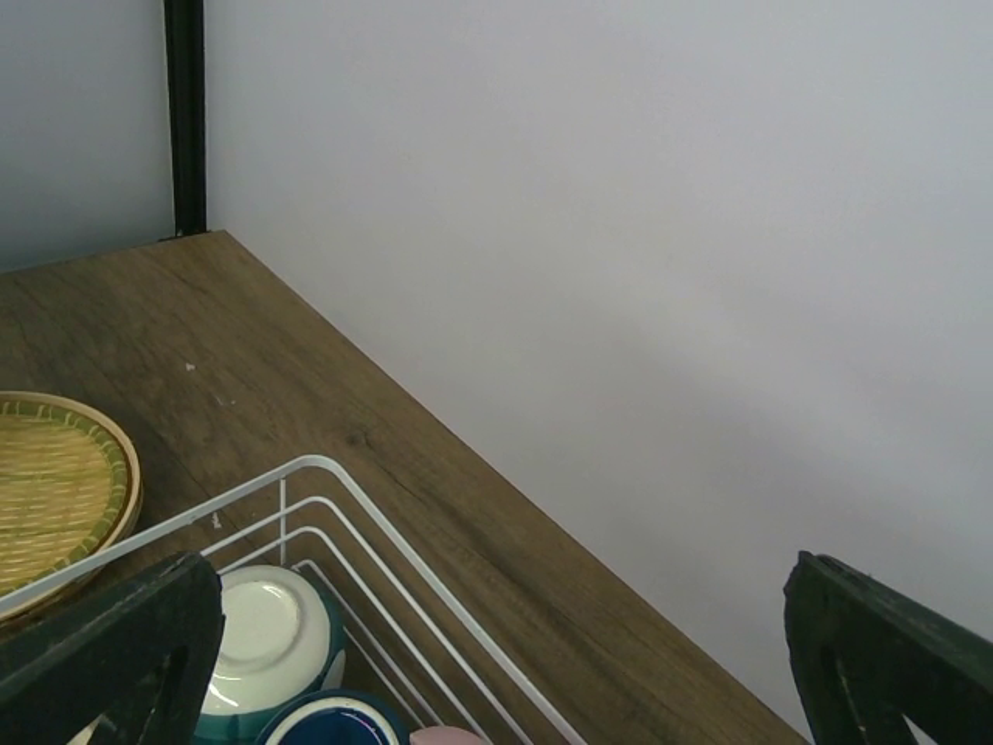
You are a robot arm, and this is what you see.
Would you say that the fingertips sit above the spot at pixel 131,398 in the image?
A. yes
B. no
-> B
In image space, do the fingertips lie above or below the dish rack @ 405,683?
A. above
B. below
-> A
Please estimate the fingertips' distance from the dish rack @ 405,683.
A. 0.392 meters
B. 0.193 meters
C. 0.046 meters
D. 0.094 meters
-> A
